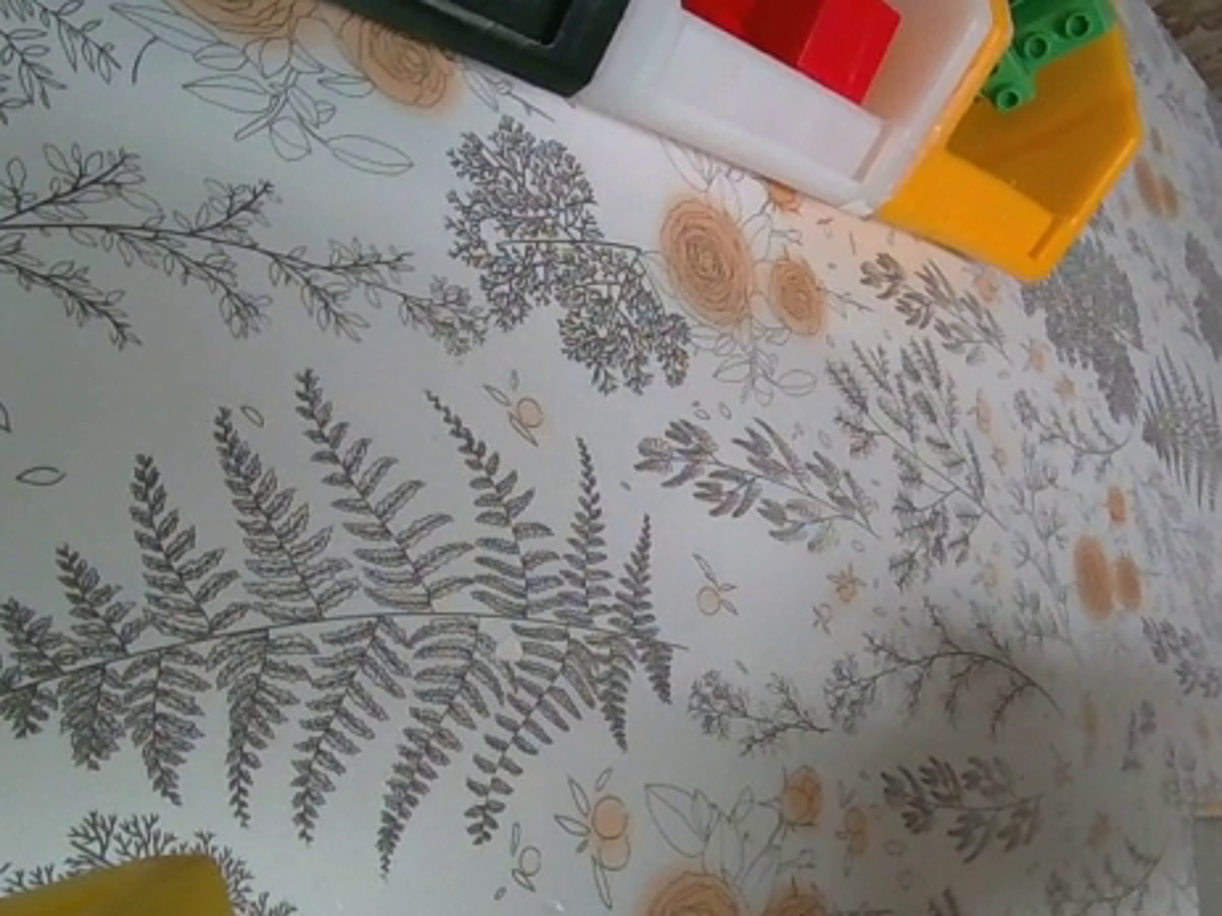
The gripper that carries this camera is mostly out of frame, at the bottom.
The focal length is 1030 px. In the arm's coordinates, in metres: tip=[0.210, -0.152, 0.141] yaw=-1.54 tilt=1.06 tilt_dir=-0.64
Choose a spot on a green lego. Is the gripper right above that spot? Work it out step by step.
Green lego: pixel (1067, 14)
Going straight down, the gripper lands at: (189, 872)
Gap right in the image ≈ 0.236 m
Gap up in the image ≈ 0.290 m
Image right, in the arm's axes = (cos(yaw), sin(yaw)) = (cos(-1.54), sin(-1.54)) = (0.031, -1.000)
Image up, in the arm's axes = (-sin(yaw), cos(yaw)) = (1.000, 0.031)
Move = gap right · image right + gap up · image up = 0.236 · (0.031, -1.000) + 0.290 · (1.000, 0.031) = (0.297, -0.227) m
Target = tip + move = (0.210, -0.152) + (0.297, -0.227) = (0.507, -0.379) m
Distance to move = √(0.297² + (-0.227)²) = 0.374 m
Lined up (within 0.02 m)? 0.374 ≥ 0.02, so no
